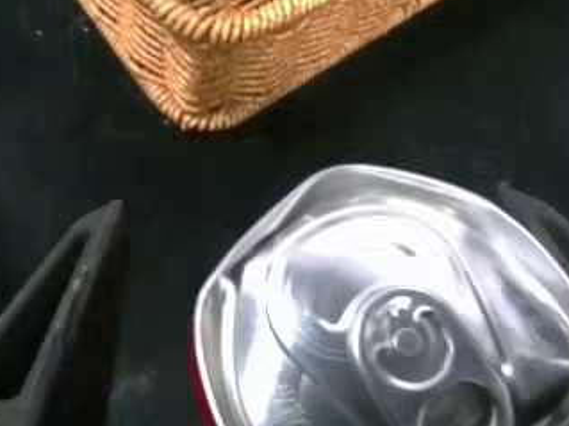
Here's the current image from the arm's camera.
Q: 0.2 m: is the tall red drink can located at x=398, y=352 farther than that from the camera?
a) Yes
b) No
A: b) No
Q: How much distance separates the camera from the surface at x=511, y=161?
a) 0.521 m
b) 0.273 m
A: b) 0.273 m
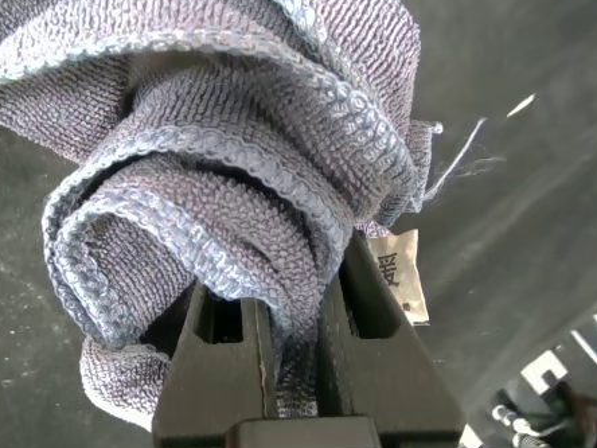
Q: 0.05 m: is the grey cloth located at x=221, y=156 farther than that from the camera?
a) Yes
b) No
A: a) Yes
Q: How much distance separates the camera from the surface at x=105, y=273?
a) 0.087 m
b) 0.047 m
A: a) 0.087 m
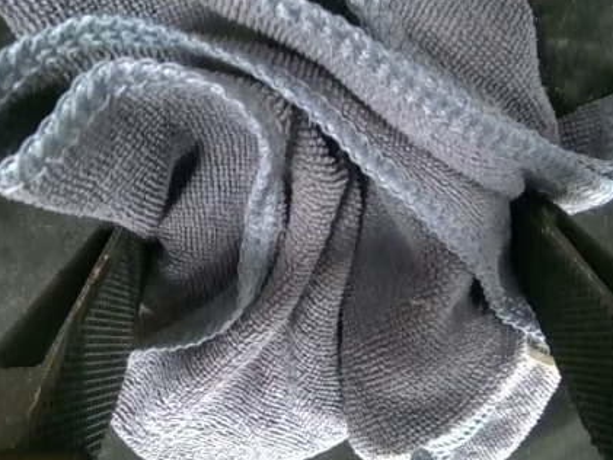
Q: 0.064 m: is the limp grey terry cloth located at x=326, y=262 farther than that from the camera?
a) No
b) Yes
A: b) Yes
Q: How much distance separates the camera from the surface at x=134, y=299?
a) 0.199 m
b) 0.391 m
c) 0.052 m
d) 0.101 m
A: d) 0.101 m
